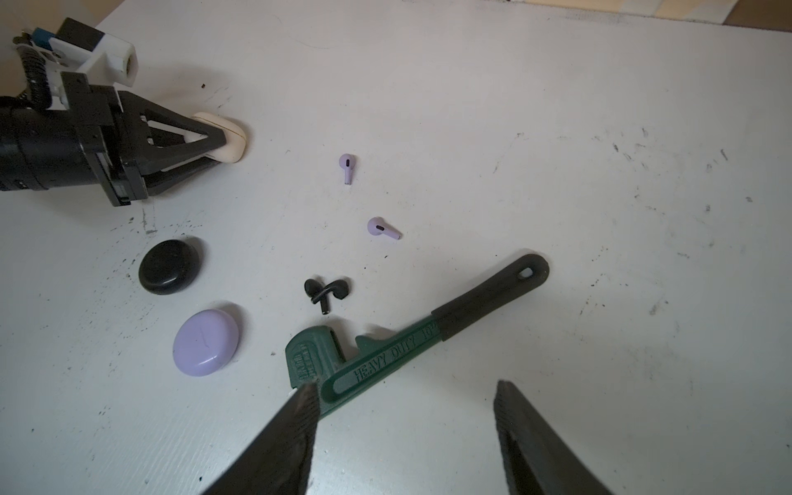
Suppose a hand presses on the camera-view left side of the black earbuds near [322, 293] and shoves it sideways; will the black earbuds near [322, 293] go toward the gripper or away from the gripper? toward the gripper
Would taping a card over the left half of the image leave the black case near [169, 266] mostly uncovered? no
